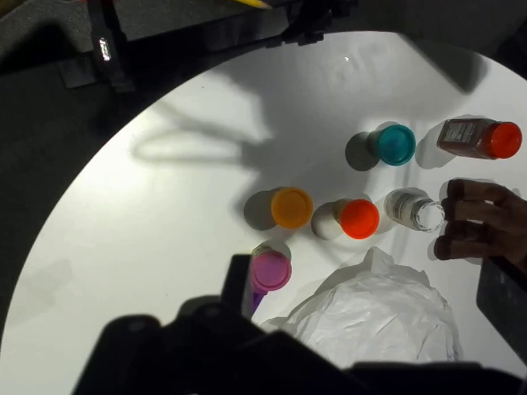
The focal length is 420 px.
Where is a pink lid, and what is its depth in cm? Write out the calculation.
Pixel: (269, 268)
Edges: (268, 251), (273, 290)
Apparent size = sqrt((273 - 268)^2 + (290 - 251)^2) = 39 px
Physical size ≈ 4.9 cm
Distance = focal length * physical size / apparent size = 420 * 4.9 / 39 = 52.8 cm
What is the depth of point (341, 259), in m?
0.60
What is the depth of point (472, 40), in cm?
136.1
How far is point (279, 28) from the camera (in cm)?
52.0
